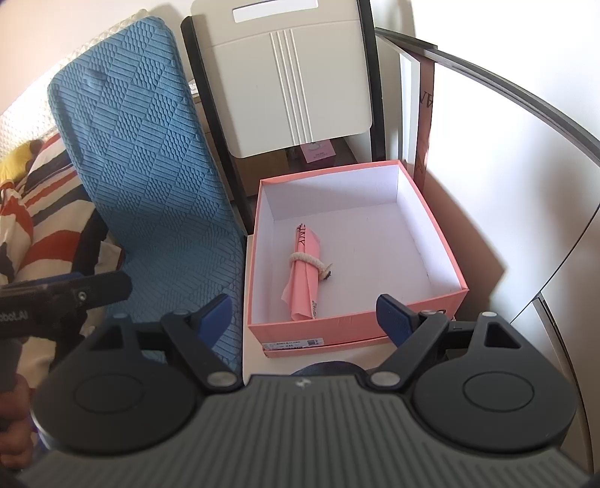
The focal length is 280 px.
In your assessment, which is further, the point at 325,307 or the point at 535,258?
the point at 325,307

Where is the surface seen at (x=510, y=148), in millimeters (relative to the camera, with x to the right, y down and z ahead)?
(281, -112, 284)

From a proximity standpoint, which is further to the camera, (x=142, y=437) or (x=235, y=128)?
(x=235, y=128)

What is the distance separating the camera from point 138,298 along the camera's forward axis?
523 mm

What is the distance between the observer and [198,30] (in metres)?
0.356

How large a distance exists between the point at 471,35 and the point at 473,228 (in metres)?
0.322

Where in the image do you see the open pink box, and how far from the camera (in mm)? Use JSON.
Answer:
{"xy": [356, 330], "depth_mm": 352}

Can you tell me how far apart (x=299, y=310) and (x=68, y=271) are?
1.684 feet

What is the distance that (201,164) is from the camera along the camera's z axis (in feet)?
1.723

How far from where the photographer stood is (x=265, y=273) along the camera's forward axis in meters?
0.474

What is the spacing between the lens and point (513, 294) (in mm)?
339

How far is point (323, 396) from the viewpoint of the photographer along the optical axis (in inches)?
2.04

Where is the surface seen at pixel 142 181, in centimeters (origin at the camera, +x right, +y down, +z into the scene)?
(-35.2, -11.0, 53.0)

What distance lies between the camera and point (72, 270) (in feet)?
1.495

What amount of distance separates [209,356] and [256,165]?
44.48 inches

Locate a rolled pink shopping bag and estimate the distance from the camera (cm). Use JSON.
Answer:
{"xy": [305, 277], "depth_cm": 45.3}

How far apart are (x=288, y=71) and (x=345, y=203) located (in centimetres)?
30.4

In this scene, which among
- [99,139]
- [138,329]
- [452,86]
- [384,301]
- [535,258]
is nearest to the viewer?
[138,329]

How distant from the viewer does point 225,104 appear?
451mm
